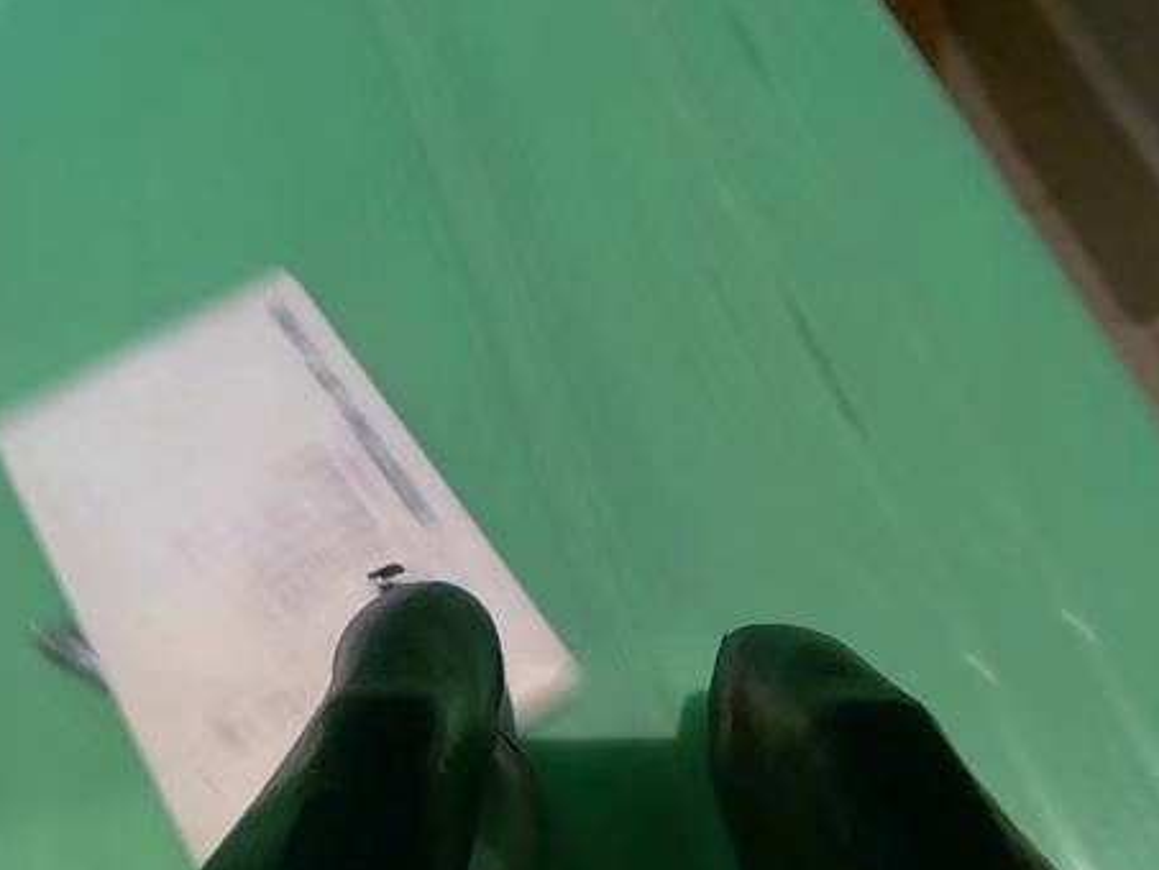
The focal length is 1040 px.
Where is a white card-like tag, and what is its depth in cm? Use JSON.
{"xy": [216, 484], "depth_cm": 14.4}
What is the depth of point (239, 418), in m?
0.149
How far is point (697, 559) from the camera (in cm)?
15.2
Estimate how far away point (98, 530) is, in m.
0.144
